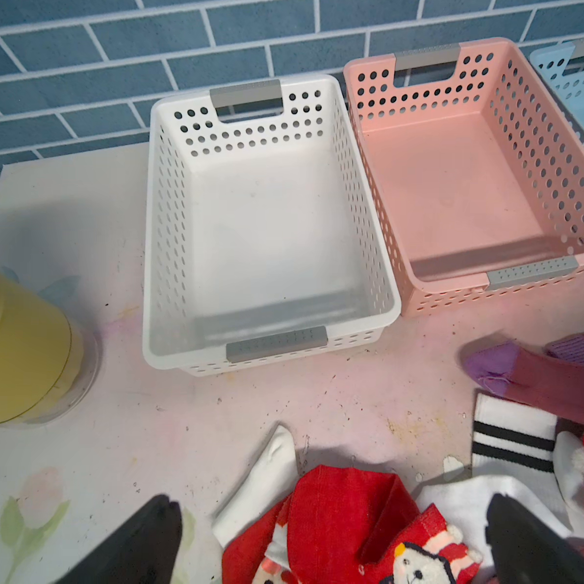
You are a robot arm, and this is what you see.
1. Along the line the hand is pointing, how far ahead of the fingertips does the snowman sock lie? Tell me briefly.
10.2 cm.
2. Tell me how much farther the gripper must advance to line up with the white basket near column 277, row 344. Tell me briefly.
Still 15.9 cm.
3. What's the vertical misalignment between the gripper heading and the snowman sock, seen in the wrist cam? Tell me briefly.
The snowman sock is 15.8 cm down.
4. Which way must you shift to be aligned with the white basket: left or right? Tell me briefly.
The white basket? left.
5. Left/right offset of the snowman sock with respect to the end effector? Tell me briefly.
About 0.8 cm to the right, I think.
